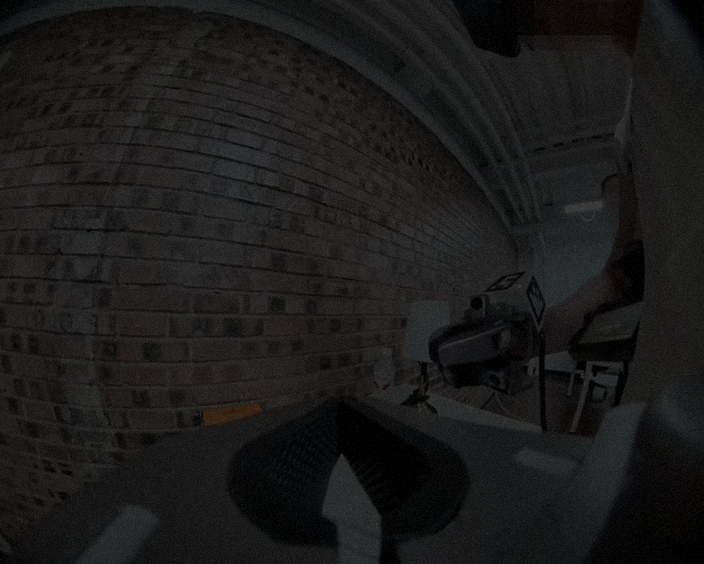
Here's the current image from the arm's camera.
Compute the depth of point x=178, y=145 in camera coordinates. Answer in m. 0.357
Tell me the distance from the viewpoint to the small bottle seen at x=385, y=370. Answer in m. 0.526
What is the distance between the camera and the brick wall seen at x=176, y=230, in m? 0.361
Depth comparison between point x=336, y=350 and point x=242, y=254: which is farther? point x=336, y=350
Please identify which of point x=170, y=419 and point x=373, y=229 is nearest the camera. point x=170, y=419
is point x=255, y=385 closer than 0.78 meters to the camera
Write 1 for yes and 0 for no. 1
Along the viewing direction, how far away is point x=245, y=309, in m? 0.451
